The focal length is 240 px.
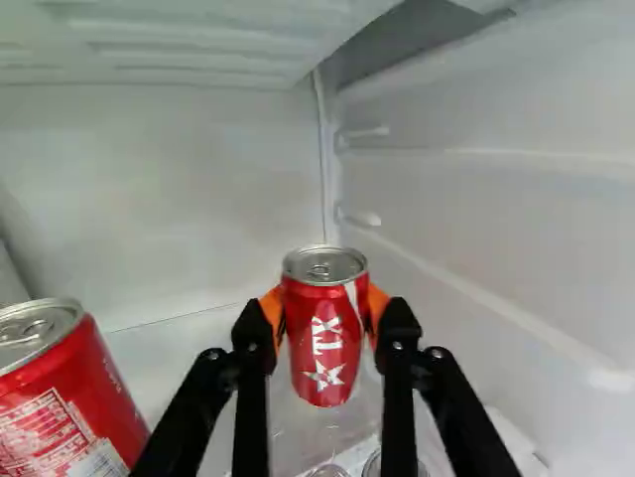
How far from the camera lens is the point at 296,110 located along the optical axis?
270 mm

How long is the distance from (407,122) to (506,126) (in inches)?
3.00

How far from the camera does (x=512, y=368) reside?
0.14 meters

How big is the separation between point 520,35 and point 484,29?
22 millimetres

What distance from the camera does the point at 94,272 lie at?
9.04 inches

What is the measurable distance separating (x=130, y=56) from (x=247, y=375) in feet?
0.67

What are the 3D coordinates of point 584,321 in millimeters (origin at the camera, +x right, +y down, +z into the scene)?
(118, 33, 104)

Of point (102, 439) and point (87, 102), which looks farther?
point (87, 102)

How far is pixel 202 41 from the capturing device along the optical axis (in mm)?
133

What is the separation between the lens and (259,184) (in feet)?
0.90

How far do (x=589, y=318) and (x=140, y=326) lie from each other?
368 mm

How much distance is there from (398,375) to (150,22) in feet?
0.67

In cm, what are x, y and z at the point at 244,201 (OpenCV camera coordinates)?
(-9.5, -5.5, 27.3)

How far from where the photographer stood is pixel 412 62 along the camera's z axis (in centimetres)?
16.7

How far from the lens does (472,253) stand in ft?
0.49

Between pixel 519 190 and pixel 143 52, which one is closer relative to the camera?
pixel 519 190

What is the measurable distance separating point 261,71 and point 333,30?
86 mm

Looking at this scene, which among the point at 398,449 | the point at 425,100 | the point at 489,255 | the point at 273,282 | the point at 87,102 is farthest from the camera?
the point at 273,282

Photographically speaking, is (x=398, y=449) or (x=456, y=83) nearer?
(x=398, y=449)

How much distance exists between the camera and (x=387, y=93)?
196 mm

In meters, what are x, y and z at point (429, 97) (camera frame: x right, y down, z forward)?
(0.070, -0.103, 0.160)

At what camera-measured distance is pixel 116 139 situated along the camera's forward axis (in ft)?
0.69

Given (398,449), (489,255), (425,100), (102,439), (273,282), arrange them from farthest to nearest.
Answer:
(273,282)
(425,100)
(489,255)
(102,439)
(398,449)
